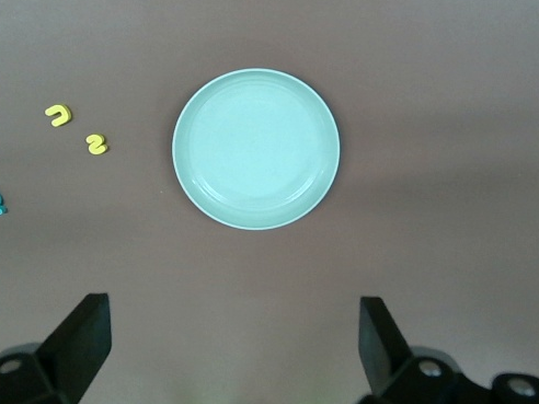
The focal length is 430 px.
How wide is the blue plate from the gripper's point of view?
Answer:
Approx. 198 mm.
Say the depth of the blue plate.
Answer:
Approx. 522 mm.
